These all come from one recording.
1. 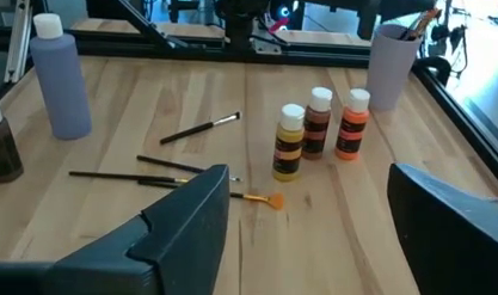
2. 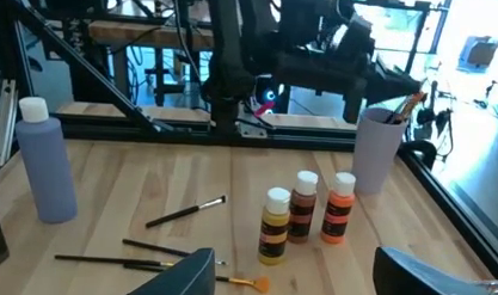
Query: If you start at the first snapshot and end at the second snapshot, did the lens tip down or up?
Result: Up
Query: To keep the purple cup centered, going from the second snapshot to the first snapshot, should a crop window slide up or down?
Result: Up
